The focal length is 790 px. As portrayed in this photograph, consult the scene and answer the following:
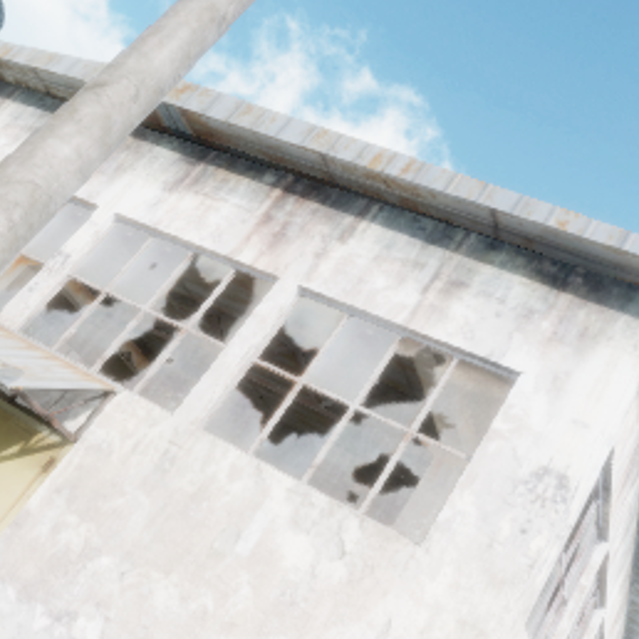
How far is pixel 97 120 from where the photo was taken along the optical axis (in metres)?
4.66

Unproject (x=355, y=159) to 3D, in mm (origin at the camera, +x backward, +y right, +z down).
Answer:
(-12409, 620, -2467)

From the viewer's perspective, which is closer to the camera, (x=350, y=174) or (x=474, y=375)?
(x=350, y=174)

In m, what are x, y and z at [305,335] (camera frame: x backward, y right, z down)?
(-19.88, -0.24, 0.43)

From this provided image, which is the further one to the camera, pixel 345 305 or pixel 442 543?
pixel 345 305

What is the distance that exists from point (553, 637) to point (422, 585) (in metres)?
4.95

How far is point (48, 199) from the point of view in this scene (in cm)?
453

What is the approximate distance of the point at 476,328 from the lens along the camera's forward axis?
35.2ft

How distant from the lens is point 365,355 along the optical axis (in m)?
18.5

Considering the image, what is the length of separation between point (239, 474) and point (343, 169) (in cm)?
516

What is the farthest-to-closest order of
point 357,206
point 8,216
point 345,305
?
point 357,206, point 345,305, point 8,216

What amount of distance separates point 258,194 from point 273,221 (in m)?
0.75

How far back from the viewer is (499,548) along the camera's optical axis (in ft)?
29.2

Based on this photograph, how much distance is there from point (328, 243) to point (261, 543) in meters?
4.79

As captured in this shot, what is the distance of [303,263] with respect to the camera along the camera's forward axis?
1231 centimetres

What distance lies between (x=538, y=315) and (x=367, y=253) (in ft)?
9.37

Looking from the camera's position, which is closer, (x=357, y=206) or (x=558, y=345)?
(x=558, y=345)

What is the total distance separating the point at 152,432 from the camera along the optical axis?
1127 centimetres

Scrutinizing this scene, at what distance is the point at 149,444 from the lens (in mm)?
11158

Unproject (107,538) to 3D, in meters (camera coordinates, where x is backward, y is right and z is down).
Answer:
(-10.48, -2.67, 2.85)

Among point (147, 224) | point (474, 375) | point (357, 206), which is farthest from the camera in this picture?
point (474, 375)

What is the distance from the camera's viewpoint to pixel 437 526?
30.4 ft

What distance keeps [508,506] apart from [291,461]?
76.8ft
